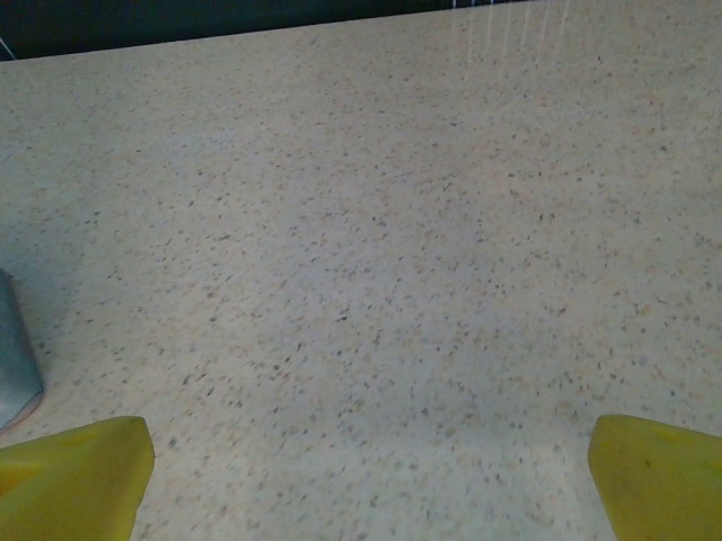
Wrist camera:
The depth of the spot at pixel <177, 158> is 34.2 cm.
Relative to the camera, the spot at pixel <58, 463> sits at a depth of 7.1 cm.
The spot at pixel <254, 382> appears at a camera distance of 22.2 cm.
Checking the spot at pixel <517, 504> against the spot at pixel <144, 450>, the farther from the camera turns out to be the spot at pixel <517, 504>.
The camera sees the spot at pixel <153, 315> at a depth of 25.5 cm.
